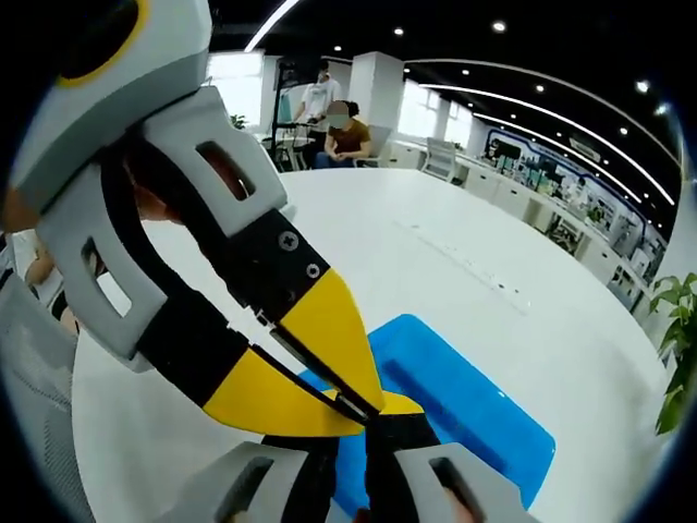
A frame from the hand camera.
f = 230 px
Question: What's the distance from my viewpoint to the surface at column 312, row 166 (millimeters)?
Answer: roughly 1969 mm

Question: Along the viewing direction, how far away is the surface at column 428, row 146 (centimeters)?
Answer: roughly 242.6 cm

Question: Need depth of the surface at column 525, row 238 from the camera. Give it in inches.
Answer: roughly 20.8 in

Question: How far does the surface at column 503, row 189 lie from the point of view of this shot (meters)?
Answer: roughly 1.874 m

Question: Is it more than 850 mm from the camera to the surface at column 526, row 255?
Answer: no

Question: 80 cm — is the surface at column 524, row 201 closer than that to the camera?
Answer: no

